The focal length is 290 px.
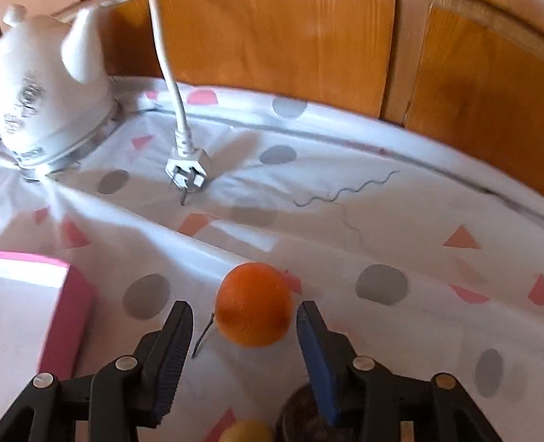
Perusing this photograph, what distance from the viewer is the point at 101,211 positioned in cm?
18.4

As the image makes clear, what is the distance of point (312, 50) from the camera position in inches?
8.55

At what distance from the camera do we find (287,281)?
15.3cm

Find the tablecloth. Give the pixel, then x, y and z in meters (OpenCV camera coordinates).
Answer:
(415, 232), at (0.101, 0.008, 0.186)

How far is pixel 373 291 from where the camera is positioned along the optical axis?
5.87 inches

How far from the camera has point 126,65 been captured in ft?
0.978

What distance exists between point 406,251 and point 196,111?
8.90 inches

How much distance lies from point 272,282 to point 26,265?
0.162 m

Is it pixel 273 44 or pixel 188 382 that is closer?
pixel 188 382

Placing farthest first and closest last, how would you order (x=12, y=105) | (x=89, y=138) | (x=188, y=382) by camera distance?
(x=89, y=138) > (x=12, y=105) > (x=188, y=382)

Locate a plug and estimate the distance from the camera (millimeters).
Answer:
(187,171), 204 millimeters

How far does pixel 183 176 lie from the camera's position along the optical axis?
207 millimetres

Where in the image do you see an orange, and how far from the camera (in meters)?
[254,304], 0.120 meters

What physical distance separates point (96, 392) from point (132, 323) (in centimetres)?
9.5

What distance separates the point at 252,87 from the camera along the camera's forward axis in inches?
10.51

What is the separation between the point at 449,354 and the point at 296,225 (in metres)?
0.128

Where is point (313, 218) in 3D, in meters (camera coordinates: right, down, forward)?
(0.028, -0.002, 0.192)

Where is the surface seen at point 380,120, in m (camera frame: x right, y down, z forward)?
(0.099, -0.090, 0.236)

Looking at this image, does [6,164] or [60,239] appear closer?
[60,239]

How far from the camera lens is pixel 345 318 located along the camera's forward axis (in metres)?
0.144
